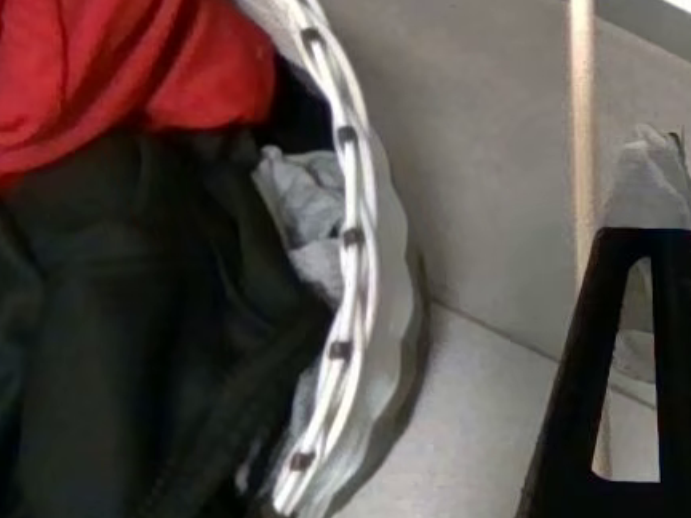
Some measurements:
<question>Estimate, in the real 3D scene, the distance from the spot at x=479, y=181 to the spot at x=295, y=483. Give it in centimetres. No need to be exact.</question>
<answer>43</answer>
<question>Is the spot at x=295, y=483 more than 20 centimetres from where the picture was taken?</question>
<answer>yes</answer>
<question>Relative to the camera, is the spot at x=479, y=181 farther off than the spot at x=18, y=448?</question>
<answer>yes</answer>
